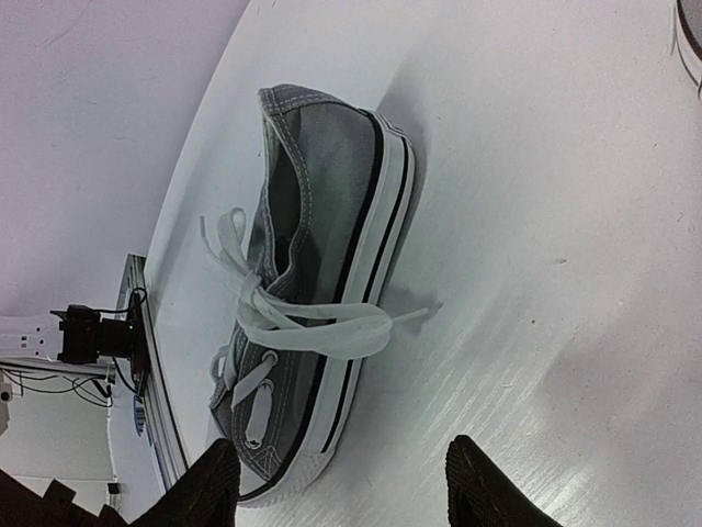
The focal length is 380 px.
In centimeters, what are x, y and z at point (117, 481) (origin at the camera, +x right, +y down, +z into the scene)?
(-53.6, 51.7, 68.9)

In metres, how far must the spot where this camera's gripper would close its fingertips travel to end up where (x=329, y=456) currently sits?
0.107

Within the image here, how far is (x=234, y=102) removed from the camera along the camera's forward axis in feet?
1.411

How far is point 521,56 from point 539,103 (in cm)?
2.9

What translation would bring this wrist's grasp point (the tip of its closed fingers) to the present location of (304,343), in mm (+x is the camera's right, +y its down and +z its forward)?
(-18, -19, 57)

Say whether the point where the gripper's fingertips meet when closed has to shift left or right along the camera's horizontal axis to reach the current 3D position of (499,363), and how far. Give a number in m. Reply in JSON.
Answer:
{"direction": "right", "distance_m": 0.058}

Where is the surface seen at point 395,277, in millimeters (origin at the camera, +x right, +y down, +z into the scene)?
(26, 6, 183)

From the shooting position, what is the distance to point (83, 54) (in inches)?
17.36

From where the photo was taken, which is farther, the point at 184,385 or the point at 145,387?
the point at 145,387

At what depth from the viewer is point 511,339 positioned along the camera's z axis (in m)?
0.132

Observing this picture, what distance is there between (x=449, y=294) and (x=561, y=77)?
0.351 ft

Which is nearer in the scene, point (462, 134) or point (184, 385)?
point (462, 134)

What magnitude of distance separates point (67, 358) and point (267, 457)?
1.473 feet

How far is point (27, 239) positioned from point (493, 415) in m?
0.764

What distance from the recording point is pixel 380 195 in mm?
167

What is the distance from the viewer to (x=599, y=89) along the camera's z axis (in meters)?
0.114

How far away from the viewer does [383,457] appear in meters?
0.167

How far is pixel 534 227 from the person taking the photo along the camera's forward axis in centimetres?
13.2

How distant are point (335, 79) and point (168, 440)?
16.84 inches

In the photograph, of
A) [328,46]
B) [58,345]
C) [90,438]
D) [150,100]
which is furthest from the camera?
[90,438]

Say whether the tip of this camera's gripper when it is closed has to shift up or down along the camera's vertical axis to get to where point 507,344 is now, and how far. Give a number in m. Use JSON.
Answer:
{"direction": "up", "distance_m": 0.021}

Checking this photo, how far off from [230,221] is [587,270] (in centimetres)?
16.8

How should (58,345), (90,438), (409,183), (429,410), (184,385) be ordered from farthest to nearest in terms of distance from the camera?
(90,438), (58,345), (184,385), (409,183), (429,410)

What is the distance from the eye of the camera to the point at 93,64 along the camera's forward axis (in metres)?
0.458

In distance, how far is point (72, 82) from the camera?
1.489 ft

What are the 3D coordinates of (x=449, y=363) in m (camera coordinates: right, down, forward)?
(0.045, 0.042, 0.151)

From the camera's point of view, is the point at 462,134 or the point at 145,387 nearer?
the point at 462,134
